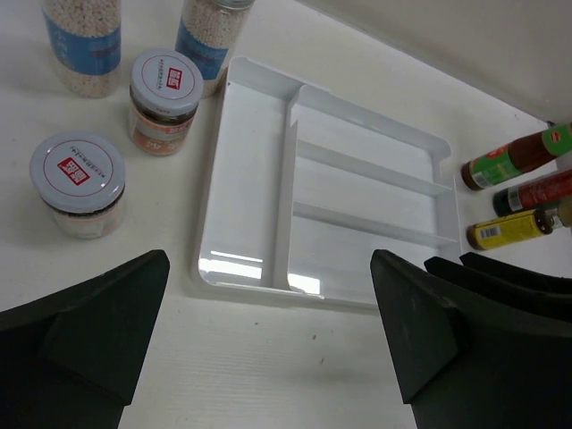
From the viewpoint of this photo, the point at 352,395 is 0.39 m away.
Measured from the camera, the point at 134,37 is 0.40 m away.
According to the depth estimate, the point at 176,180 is 0.38 m from the camera.
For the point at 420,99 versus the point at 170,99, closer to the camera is the point at 170,99.
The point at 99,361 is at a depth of 0.10 m.
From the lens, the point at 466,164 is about 0.58 m away.
